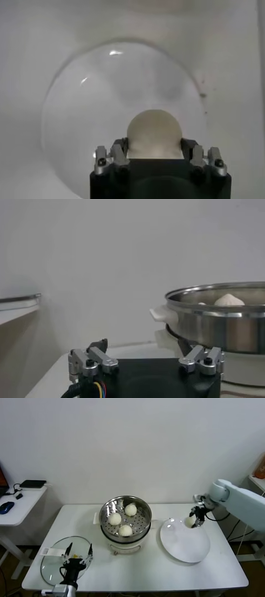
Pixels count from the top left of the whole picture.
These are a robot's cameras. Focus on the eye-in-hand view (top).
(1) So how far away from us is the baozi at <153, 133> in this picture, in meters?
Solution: Around 0.227m.
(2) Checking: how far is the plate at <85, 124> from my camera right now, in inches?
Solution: Around 12.9in.
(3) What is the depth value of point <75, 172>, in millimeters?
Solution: Around 321mm.
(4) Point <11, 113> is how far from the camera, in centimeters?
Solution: Around 33.0cm.
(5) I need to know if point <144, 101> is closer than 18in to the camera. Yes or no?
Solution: Yes.
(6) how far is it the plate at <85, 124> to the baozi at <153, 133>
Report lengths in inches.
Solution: Around 6.0in.
